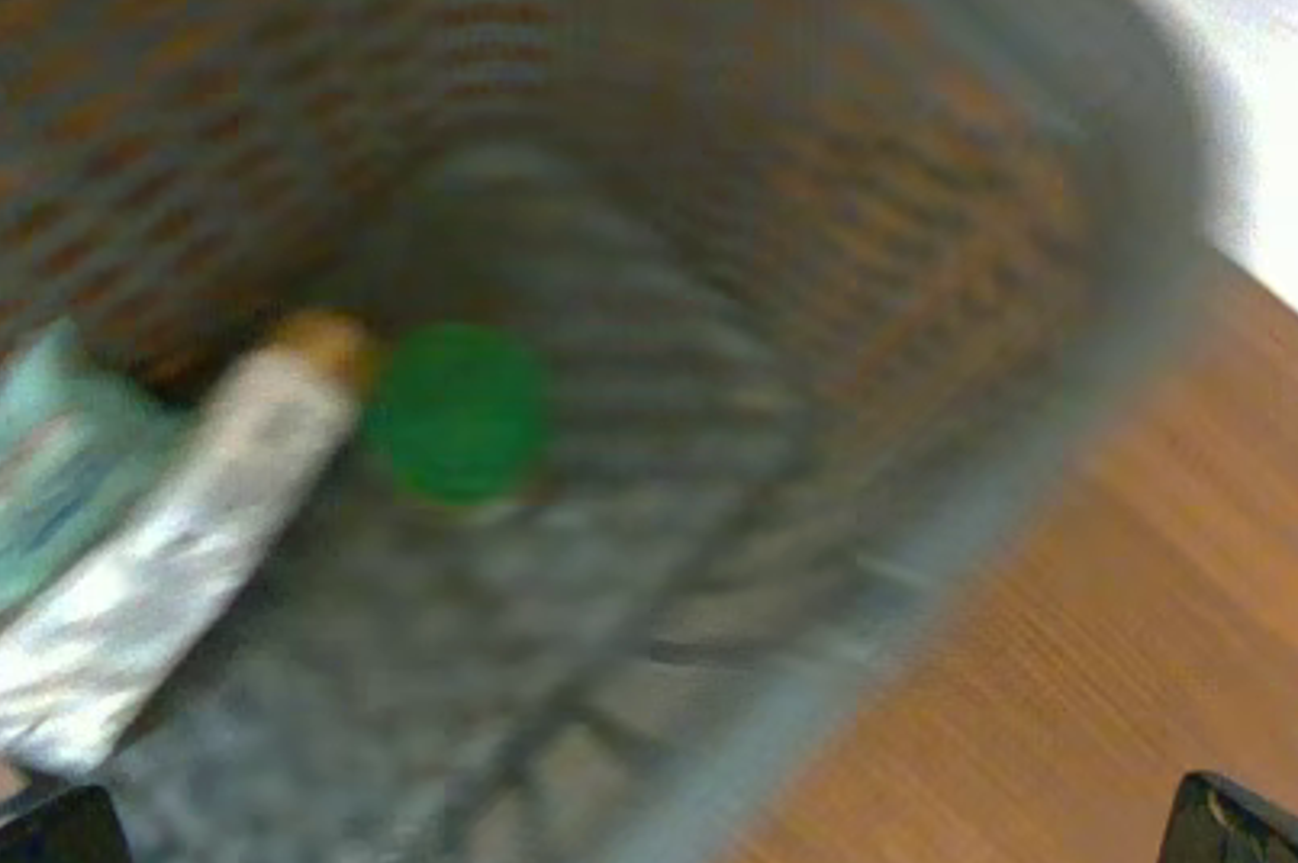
> If the green-capped bottle near [462, 410] and the tube swapped places, would the green-capped bottle near [462, 410] end up farther right in the picture? Format: JSON
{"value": "no"}
> From the camera's view, does putting your hand on the left side of the tube and pushing move the tube toward the green-capped bottle near [462, 410]? Format: JSON
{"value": "yes"}
> If you read the image row by row starting at the bottom edge, which of the green-capped bottle near [462, 410] or the tube comes up first? Format: JSON
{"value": "the tube"}
> Suppose the image is a map with north at the top. Is the tube north of the green-capped bottle near [462, 410]? Format: JSON
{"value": "no"}
